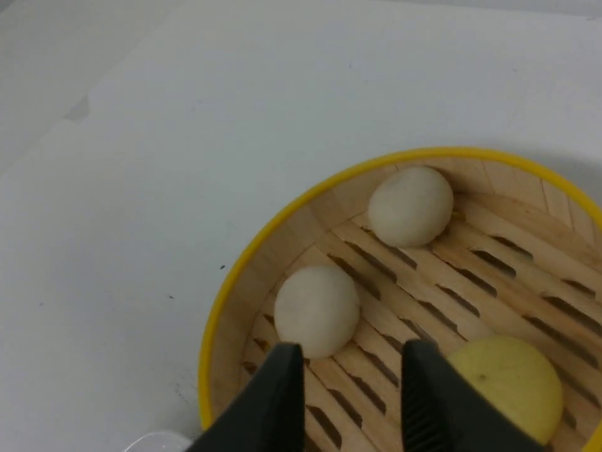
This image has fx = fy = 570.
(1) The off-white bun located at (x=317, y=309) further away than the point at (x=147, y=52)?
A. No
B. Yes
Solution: A.
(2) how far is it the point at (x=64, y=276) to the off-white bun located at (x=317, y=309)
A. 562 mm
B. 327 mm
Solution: B.
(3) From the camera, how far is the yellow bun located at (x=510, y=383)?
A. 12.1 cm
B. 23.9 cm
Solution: B.
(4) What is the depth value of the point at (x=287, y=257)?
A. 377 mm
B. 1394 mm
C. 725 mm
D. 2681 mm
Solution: A.
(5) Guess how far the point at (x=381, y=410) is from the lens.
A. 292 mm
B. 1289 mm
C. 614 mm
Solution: A.
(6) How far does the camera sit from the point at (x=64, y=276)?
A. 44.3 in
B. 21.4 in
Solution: B.
